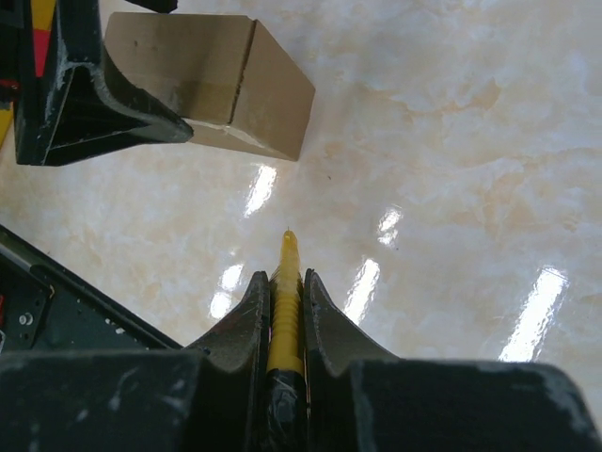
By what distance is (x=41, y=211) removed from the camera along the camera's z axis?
0.407m

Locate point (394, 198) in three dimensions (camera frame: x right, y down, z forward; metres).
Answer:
(0.068, -0.022, 0.269)

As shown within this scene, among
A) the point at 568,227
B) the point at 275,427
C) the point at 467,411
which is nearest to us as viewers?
the point at 467,411

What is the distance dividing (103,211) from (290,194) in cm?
20.6

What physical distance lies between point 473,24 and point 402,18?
0.050m

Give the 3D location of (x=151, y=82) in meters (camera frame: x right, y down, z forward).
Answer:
(-0.091, -0.089, 0.222)

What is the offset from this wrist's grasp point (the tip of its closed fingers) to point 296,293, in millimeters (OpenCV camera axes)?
(2, 2, -23)

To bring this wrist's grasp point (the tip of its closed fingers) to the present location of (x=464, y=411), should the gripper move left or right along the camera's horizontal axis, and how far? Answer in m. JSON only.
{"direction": "right", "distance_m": 0.018}

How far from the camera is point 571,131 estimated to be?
23.0cm

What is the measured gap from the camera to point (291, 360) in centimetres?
9.2

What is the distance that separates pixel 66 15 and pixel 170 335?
0.286 meters

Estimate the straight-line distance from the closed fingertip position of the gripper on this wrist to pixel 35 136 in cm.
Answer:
12.1

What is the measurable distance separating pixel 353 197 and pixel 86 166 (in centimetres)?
28.8

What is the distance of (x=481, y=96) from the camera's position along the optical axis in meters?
0.249

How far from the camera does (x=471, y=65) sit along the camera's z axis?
0.252m

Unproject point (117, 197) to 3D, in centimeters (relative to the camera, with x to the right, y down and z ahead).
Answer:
(-18.4, -3.2, 36.7)

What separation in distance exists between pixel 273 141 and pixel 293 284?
14.6 centimetres

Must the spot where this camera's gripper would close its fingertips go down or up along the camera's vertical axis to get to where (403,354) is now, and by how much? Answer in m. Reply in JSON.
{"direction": "down", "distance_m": 0.070}

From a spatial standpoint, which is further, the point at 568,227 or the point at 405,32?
the point at 405,32

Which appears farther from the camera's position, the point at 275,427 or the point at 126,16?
the point at 126,16

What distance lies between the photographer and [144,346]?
34.8 cm

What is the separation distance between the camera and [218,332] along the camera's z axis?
0.087m

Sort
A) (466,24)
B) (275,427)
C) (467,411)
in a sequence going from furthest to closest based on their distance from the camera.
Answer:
(466,24) → (275,427) → (467,411)

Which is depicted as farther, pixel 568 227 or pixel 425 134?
pixel 425 134

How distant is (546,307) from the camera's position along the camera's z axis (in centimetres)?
23.3

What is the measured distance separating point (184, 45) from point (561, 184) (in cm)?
24.7

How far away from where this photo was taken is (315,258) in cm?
29.0
